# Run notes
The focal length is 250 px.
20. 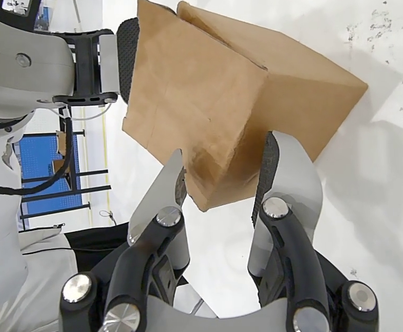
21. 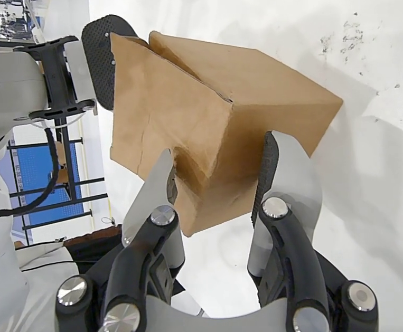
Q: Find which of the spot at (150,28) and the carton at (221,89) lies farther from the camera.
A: the spot at (150,28)
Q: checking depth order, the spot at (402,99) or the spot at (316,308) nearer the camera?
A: the spot at (316,308)
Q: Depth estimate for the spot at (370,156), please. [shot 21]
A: about 12.1 centimetres
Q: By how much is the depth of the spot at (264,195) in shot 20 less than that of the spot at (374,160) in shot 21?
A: 2.3 centimetres
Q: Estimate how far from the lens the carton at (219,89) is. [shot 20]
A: about 11.4 centimetres
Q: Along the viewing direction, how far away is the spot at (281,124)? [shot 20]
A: about 11.8 centimetres
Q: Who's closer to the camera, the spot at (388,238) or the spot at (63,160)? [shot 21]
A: the spot at (388,238)
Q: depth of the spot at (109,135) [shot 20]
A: about 59.8 centimetres
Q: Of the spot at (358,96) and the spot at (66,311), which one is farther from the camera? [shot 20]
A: the spot at (358,96)
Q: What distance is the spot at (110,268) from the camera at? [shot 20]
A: about 8.5 centimetres
